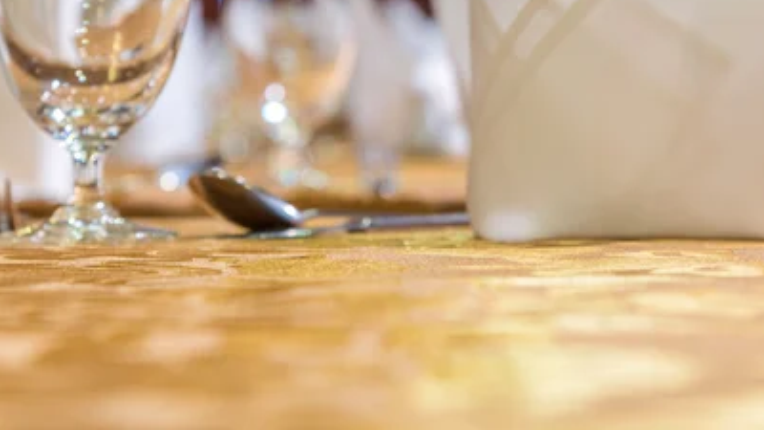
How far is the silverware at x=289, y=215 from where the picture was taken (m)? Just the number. 1.056
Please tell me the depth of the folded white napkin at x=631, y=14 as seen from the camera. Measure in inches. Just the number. 38.7
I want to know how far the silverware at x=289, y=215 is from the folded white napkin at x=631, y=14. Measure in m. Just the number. 0.174
